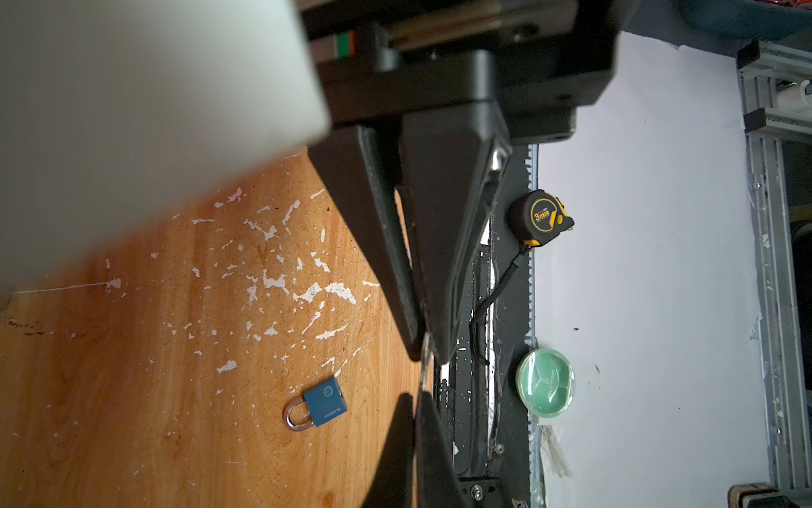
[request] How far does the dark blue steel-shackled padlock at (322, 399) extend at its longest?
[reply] 7 cm.
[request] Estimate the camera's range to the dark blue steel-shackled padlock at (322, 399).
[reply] 31 cm.
